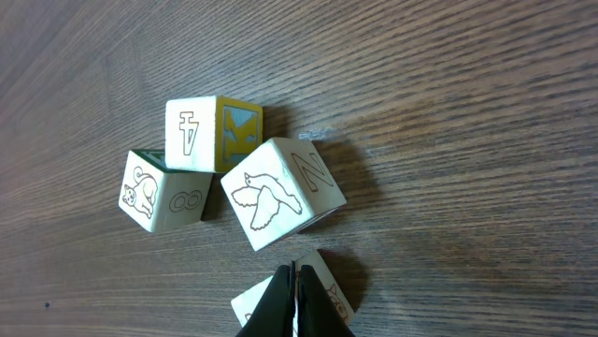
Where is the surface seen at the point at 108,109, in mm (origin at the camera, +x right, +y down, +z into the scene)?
(-128, -39, 205)

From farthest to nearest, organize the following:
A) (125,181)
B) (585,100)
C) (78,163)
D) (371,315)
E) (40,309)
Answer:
(40,309) > (78,163) > (125,181) > (371,315) > (585,100)

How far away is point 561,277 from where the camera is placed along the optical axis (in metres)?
0.088

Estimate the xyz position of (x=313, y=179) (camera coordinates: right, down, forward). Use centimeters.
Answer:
(0.6, 0.4, 10.8)

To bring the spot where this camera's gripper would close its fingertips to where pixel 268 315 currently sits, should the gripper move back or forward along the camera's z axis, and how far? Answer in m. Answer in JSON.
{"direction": "back", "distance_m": 0.032}

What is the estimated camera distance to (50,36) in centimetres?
24.3

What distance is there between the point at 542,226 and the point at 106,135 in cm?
23.9

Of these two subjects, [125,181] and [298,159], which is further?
[125,181]

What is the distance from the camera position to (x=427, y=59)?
4.10 inches

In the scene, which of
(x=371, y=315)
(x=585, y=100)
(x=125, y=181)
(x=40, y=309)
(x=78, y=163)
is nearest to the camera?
(x=585, y=100)

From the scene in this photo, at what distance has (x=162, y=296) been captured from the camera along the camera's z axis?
0.605 feet

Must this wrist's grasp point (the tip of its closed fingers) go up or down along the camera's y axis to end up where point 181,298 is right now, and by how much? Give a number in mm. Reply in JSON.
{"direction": "down", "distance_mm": 41}

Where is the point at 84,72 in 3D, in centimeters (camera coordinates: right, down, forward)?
(-15.5, -7.0, 22.0)

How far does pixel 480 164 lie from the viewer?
0.320ft

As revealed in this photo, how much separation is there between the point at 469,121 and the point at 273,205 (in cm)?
7.0

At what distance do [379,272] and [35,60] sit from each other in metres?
0.325

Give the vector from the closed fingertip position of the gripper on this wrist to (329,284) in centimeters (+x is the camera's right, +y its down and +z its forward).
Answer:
(1.3, 1.1, 2.5)

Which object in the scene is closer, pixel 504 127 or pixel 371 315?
pixel 504 127

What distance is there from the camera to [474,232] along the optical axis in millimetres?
99

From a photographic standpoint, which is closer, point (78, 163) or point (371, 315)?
point (371, 315)

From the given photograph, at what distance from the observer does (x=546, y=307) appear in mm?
91

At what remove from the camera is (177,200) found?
5.61 inches

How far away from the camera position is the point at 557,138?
8.7 cm

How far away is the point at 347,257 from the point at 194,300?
0.323 feet

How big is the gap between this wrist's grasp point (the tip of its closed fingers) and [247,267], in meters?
0.061

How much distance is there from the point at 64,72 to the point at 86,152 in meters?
0.069

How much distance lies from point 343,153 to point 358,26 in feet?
0.161
